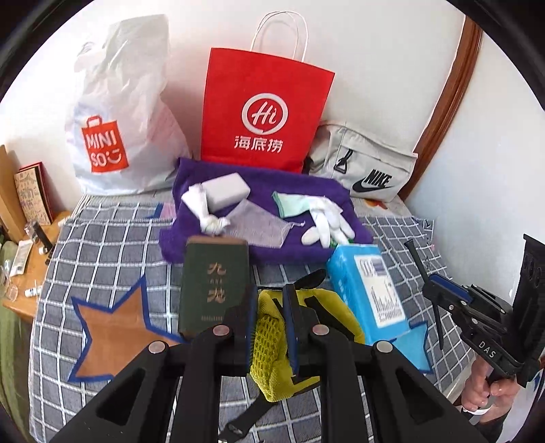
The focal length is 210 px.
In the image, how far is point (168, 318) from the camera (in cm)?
23.1

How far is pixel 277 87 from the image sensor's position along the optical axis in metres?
0.300

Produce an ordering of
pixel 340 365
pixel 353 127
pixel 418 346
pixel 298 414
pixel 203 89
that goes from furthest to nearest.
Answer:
pixel 353 127 → pixel 203 89 → pixel 418 346 → pixel 298 414 → pixel 340 365

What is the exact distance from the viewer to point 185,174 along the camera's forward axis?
34.5 cm

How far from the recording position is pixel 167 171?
1.117 feet

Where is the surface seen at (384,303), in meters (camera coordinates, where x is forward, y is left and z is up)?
(0.254, -0.163, -0.094)

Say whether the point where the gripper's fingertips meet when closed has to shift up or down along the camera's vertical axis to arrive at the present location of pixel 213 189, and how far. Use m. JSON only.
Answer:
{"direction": "up", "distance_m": 0.117}

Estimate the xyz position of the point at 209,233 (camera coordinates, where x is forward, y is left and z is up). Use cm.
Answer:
(31.0, 9.1, 0.5)

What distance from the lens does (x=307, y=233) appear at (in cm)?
37.1

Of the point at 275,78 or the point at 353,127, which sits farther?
the point at 353,127

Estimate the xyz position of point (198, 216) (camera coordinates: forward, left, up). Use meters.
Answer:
(0.312, 0.110, 0.032)

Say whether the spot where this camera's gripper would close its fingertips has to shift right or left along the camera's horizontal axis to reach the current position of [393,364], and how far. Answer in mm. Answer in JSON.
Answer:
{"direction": "right", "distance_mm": 43}

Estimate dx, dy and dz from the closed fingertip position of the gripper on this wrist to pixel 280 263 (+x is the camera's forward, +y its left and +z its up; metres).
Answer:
(0.190, -0.017, -0.006)

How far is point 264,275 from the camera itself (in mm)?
308

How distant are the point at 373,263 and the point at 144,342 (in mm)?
341

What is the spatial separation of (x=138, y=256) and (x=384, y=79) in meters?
0.709

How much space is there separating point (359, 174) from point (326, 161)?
0.087 meters

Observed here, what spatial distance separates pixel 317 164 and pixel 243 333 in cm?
46.6

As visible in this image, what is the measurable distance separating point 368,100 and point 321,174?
0.279 metres

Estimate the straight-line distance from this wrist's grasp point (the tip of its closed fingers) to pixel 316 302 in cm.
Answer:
4.7

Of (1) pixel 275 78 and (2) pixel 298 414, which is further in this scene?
(1) pixel 275 78

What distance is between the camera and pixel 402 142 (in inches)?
22.58

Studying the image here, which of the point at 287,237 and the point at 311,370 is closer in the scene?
the point at 311,370

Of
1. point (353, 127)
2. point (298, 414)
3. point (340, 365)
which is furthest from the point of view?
point (353, 127)

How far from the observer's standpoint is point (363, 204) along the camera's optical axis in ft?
1.683

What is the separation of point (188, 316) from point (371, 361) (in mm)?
176

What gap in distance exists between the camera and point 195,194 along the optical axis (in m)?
0.311
